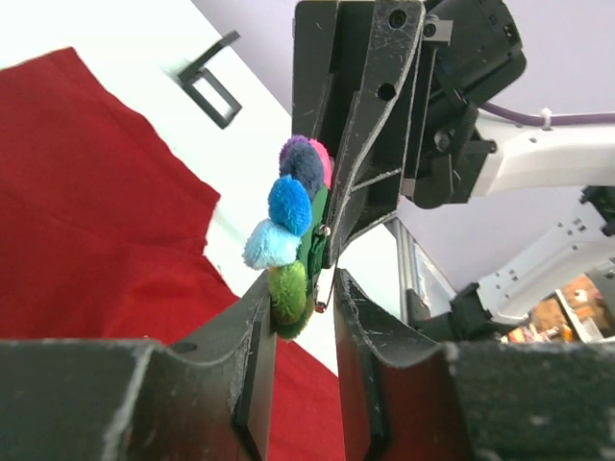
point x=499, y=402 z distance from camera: 0.031 meters
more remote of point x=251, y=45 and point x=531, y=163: point x=251, y=45
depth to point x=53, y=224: 0.244 meters
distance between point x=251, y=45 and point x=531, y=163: 0.528 meters
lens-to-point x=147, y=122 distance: 0.350 meters
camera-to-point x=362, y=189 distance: 0.187 meters
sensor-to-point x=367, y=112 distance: 0.161 meters
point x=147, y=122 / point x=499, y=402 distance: 0.379 meters
